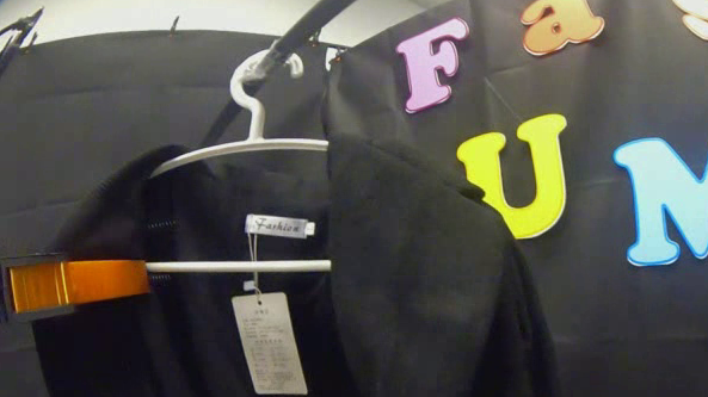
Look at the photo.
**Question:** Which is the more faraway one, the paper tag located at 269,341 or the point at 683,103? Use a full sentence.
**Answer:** In terms of distance to the camera, between the paper tag located at 269,341 and the point at 683,103 the larger belongs to the point at 683,103.

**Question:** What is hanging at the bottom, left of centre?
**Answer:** a white paper tag

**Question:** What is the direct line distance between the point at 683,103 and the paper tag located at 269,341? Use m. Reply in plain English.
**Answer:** Straight-line distance, the point at 683,103 to the paper tag located at 269,341: 0.942 metres.

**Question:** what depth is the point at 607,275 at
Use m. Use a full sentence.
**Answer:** From the lens, the point at 607,275 is about 0.656 metres away.

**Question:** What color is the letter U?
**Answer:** The letter U is yellow.

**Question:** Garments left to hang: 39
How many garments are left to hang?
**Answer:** 39 garments

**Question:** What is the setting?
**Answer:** A black garment hangs in front of a dark backdrop with colorful letters on it.

